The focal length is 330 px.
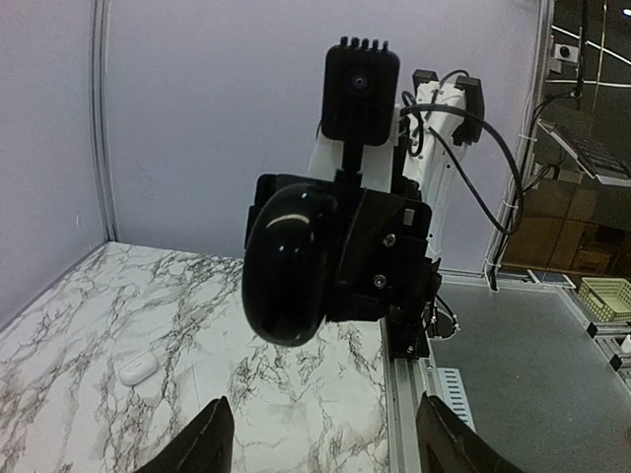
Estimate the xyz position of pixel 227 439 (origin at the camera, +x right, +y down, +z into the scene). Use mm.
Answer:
(-29, 60, 87)

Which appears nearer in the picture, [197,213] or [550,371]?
[550,371]

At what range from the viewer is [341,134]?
0.163 meters

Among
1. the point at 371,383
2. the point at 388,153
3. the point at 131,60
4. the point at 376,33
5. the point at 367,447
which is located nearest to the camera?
the point at 388,153

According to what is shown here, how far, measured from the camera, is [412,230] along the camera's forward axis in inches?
7.15

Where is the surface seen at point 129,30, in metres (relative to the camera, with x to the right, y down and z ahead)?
(-0.462, -0.513, 0.596)

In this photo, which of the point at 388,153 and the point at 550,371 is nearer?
the point at 388,153

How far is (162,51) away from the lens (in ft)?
2.033

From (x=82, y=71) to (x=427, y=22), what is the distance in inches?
31.31

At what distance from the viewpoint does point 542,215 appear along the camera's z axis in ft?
7.540

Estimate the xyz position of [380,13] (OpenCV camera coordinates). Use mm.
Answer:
(118, -464, 555)

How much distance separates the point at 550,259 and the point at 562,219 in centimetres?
38.3

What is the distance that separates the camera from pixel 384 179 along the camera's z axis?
0.593 feet

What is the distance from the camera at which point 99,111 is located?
672 millimetres

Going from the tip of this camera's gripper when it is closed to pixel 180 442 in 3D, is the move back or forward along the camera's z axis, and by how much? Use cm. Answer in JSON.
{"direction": "back", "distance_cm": 2.8}

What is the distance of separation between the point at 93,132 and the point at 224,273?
51.0 cm

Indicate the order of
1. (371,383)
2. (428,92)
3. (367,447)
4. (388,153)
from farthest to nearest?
(371,383), (428,92), (367,447), (388,153)

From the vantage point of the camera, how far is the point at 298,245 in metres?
0.081

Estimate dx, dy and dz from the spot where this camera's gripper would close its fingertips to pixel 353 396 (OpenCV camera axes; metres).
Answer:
(0.044, 0.162, 0.341)

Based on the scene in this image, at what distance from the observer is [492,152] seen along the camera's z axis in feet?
2.137

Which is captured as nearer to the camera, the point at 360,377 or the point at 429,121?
the point at 429,121

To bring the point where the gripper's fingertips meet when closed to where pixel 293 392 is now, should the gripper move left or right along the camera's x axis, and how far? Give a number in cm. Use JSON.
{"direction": "left", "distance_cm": 4.0}

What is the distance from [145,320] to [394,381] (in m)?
0.436

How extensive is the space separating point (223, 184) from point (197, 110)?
0.184 metres

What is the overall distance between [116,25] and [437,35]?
0.748 meters

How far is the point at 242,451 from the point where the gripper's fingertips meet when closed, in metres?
0.330

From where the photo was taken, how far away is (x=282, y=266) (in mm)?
80
